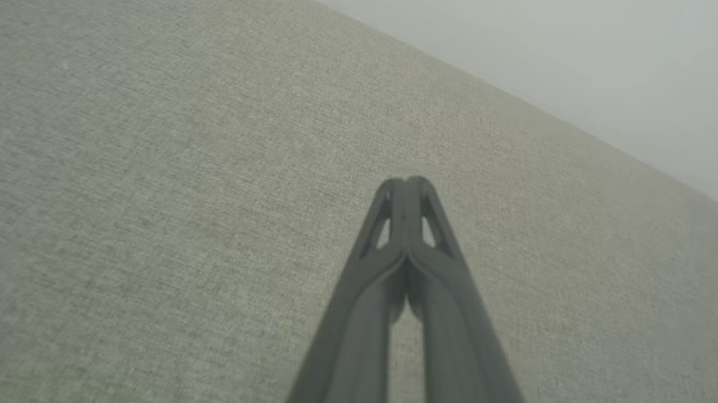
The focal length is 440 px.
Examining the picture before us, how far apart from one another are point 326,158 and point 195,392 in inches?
5.37

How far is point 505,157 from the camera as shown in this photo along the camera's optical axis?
335 millimetres

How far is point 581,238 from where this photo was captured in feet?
0.971

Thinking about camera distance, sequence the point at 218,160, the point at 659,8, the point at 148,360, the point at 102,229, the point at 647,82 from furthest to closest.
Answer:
the point at 647,82 > the point at 659,8 > the point at 218,160 > the point at 102,229 > the point at 148,360

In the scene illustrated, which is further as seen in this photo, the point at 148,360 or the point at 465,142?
the point at 465,142

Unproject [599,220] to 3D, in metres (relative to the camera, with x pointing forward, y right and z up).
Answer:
(0.321, 0.187, -0.015)

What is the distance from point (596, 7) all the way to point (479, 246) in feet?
1.528

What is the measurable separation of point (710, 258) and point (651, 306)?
0.453ft

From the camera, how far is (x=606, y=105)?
2.010 ft

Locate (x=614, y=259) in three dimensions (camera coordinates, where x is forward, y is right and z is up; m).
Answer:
(0.293, 0.181, -0.043)

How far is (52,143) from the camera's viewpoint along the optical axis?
210 millimetres

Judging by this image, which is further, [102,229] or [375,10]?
[375,10]

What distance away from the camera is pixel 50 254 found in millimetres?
181

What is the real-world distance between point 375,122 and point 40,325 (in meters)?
0.207

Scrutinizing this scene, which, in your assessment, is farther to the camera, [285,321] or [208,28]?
[208,28]

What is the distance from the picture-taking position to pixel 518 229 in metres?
0.279

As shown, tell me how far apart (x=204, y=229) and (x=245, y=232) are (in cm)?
1.7

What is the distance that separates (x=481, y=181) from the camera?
299 mm

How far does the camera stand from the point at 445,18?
0.579 metres

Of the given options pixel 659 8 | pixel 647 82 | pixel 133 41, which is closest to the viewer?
pixel 133 41

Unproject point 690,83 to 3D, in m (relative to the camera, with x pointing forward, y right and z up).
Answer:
(0.564, 0.485, 0.171)

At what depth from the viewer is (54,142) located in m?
0.211

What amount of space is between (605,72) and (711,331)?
427 millimetres
